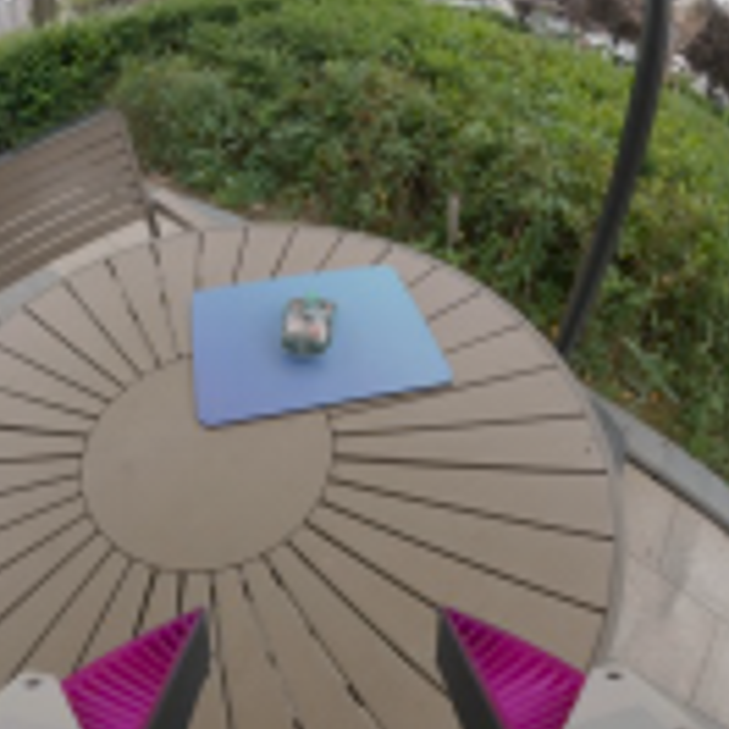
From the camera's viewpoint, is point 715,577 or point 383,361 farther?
point 715,577

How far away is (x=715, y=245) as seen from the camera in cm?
115.6

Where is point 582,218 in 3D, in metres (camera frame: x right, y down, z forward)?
(0.696, -0.486, 1.384)

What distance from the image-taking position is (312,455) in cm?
42.8

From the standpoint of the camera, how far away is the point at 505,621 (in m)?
0.329

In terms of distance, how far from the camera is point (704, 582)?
109.2 centimetres

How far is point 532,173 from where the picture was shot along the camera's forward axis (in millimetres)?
1458

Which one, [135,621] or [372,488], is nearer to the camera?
[135,621]

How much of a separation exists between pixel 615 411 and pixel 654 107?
3.654 ft

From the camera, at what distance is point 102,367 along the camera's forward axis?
0.488m

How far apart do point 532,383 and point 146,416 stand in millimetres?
408

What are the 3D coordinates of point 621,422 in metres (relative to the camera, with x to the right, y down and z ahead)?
(0.864, 0.164, 1.449)

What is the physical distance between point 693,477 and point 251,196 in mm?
2215

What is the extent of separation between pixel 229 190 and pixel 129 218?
129.9 centimetres

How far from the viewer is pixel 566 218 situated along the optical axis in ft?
4.673

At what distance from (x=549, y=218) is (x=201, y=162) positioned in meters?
1.733

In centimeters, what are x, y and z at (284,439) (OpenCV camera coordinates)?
(-7.4, 6.8, 43.8)

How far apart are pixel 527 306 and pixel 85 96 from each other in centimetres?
318.1

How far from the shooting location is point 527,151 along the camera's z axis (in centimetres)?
146.0

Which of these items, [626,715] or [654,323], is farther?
[654,323]

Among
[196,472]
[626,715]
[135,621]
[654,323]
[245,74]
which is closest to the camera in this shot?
[626,715]

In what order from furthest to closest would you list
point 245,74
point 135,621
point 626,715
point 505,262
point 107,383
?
point 245,74
point 505,262
point 107,383
point 135,621
point 626,715

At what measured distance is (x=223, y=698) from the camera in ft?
0.898
